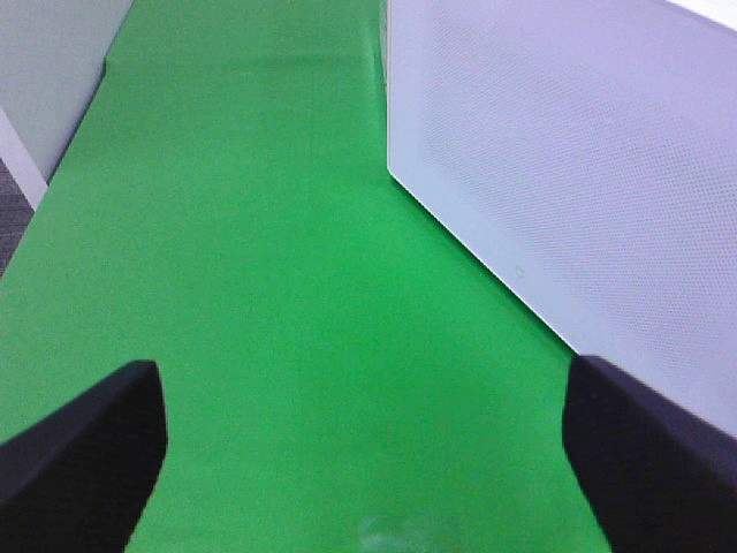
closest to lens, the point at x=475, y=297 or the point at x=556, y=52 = point at x=556, y=52
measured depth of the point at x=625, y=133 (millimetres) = 306
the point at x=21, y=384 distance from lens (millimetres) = 428
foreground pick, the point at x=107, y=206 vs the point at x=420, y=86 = point at x=420, y=86
